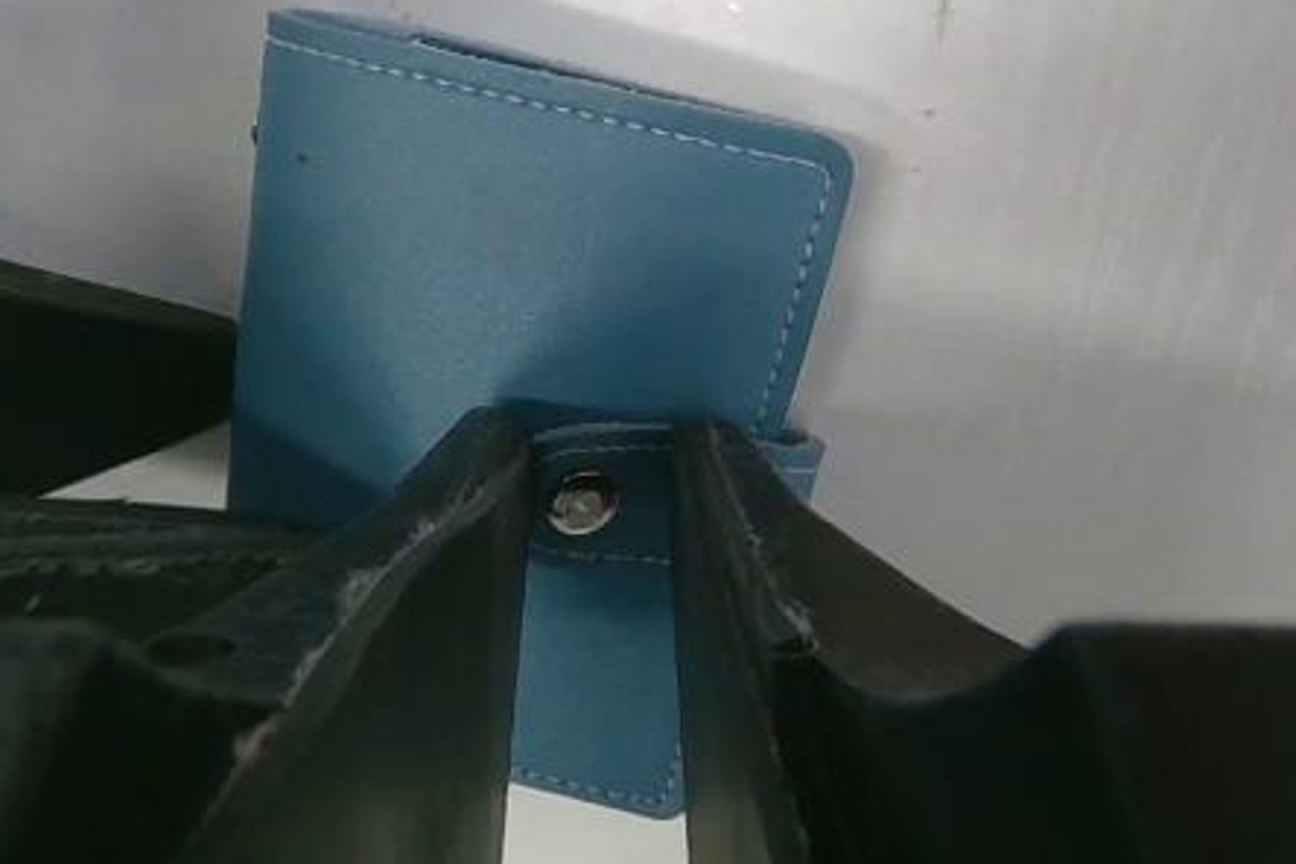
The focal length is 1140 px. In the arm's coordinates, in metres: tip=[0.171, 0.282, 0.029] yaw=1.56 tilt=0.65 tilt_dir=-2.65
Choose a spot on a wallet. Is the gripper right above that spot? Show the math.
Wallet: at (579, 252)
Where the gripper would land: (612, 465)
Offset right in the picture ≈ -0.005 m
Offset up in the picture ≈ 0.028 m
Picture right, in the arm's axes = (cos(yaw), sin(yaw)) = (cos(1.56), sin(1.56)) = (0.011, 1.000)
Picture up, in the arm's axes = (-sin(yaw), cos(yaw)) = (-1.000, 0.011)
Move = offset right × picture right + offset up × picture up = -0.005 × (0.011, 1.000) + 0.028 × (-1.000, 0.011) = (-0.028, -0.005) m
New position = tip + move = (0.171, 0.282) + (-0.028, -0.005) = (0.143, 0.277) m
Distance to move = √((-0.028)² + (-0.005)²) = 0.028 m
Lined up (within 0.02 m)? 0.028 ≥ 0.02, so no
